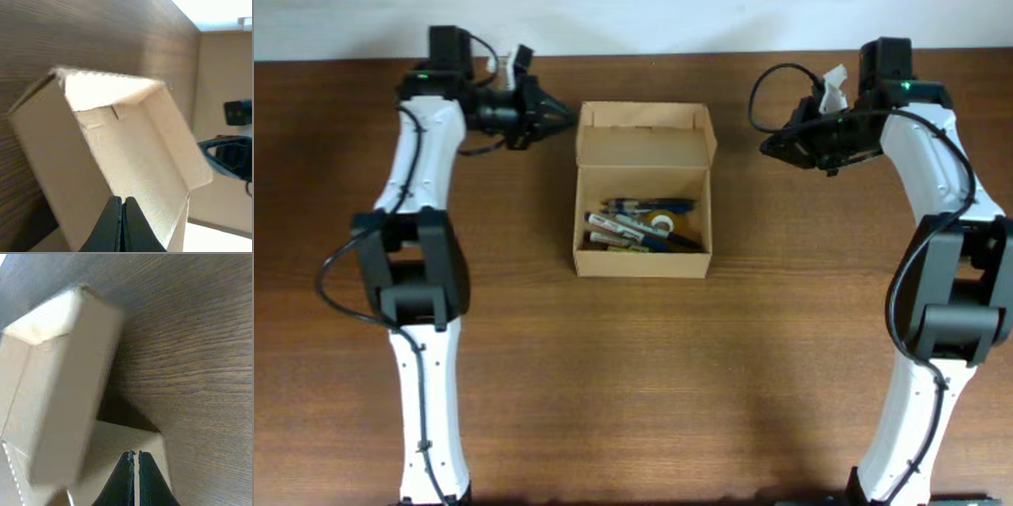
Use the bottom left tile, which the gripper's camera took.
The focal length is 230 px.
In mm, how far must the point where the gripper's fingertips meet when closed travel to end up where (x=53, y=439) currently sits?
65

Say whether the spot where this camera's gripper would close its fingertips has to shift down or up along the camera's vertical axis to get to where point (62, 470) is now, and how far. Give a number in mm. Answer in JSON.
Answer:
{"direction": "down", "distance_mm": 22}

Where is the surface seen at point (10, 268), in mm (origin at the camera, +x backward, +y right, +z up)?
(-394, -196, 190)

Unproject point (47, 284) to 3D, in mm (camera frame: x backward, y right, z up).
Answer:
(-315, -107, 131)

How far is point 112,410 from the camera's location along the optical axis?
0.27m

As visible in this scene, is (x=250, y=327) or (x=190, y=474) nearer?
(x=250, y=327)

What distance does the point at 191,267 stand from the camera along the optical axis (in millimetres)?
154

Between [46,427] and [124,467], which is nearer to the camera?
[124,467]

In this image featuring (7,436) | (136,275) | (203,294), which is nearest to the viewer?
(203,294)

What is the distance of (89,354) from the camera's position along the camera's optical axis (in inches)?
5.91

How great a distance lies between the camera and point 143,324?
0.20 meters

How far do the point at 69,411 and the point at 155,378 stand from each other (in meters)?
0.09

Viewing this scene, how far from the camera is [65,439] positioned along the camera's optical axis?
14.3 cm

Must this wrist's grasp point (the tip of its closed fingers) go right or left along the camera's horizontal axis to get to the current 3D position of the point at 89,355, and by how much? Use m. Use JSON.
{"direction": "left", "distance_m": 0.029}

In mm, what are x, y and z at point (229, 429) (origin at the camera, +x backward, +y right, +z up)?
(-164, 77, -37)

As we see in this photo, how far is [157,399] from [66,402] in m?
0.10

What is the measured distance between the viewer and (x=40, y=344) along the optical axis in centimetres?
30.2

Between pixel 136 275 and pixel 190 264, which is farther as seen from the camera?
pixel 136 275

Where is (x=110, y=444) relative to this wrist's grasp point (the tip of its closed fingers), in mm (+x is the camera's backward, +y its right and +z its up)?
(-100, -18, -20)

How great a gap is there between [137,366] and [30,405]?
0.14 meters

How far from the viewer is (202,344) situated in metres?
0.16

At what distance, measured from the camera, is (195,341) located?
0.17 m

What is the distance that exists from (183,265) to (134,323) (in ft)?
0.22

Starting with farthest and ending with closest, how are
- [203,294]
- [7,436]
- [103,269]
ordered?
[7,436] > [103,269] > [203,294]

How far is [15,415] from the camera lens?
29.1cm

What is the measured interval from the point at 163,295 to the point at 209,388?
0.264 feet

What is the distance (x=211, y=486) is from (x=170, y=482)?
48 mm
